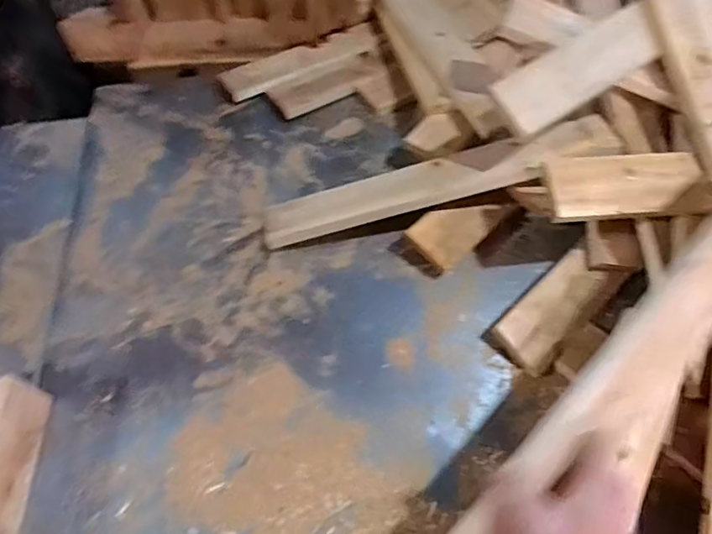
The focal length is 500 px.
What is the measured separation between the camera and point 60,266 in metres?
0.738

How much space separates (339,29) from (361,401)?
2.529 ft

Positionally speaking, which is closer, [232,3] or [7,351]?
[7,351]

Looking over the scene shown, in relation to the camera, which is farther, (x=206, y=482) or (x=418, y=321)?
(x=418, y=321)

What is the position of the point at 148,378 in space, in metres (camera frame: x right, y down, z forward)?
(-0.268, 0.143, 0.639)

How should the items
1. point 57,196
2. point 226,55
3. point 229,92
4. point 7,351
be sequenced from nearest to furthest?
point 7,351, point 57,196, point 229,92, point 226,55

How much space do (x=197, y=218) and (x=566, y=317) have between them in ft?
1.855

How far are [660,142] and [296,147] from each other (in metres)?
0.572

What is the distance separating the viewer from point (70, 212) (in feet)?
2.607

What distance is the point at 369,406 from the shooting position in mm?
614

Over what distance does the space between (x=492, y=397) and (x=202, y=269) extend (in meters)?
0.439

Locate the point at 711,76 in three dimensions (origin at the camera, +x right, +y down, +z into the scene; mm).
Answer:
(472, -252, 657)

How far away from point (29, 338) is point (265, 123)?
19.93 inches

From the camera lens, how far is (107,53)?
3.147 ft

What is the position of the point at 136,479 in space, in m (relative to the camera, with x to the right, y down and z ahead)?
(-0.252, 0.244, 0.569)

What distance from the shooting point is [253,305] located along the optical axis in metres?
0.696

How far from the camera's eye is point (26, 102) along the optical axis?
1.198 metres

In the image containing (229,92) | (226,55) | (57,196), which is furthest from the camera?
(226,55)

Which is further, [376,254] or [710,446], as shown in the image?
[376,254]

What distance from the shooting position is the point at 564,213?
0.598 metres

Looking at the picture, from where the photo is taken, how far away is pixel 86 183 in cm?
82.3

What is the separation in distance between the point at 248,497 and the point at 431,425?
0.746 feet

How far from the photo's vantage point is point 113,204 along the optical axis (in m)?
0.799
